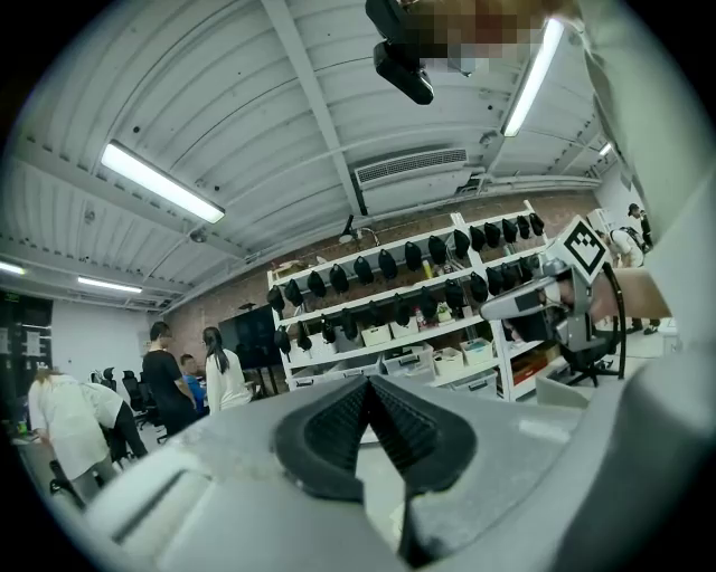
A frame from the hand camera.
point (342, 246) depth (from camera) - 2.205 m
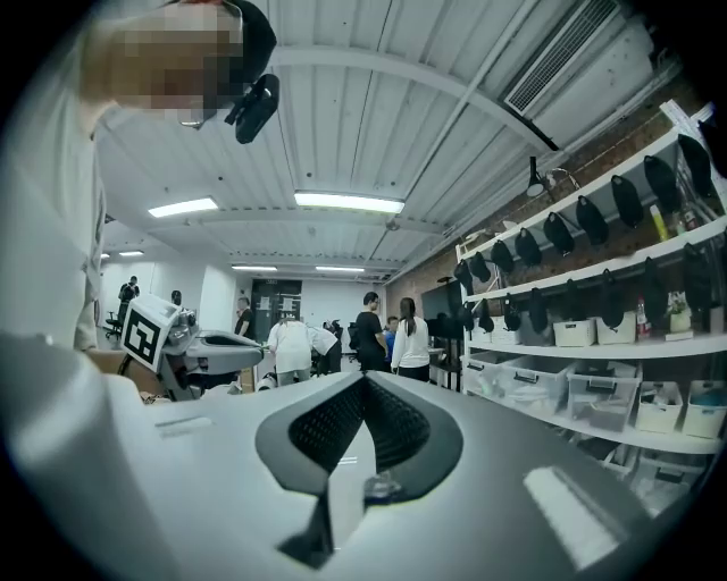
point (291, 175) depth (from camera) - 1.749 m
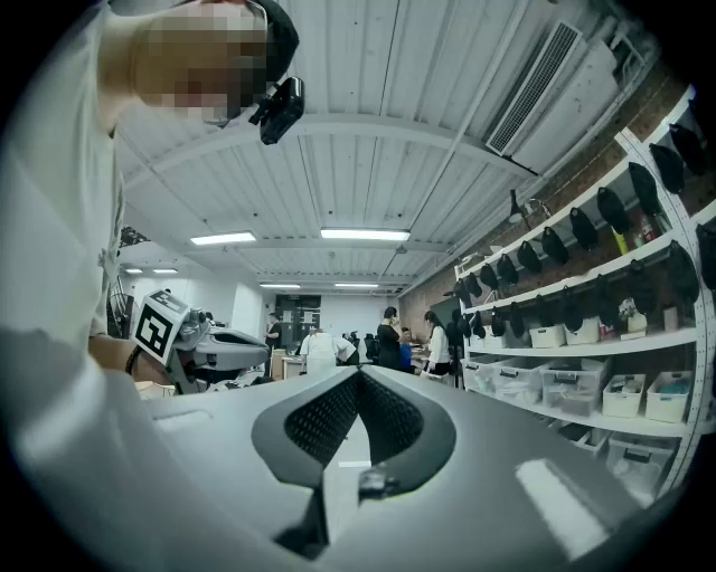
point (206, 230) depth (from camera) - 2.466 m
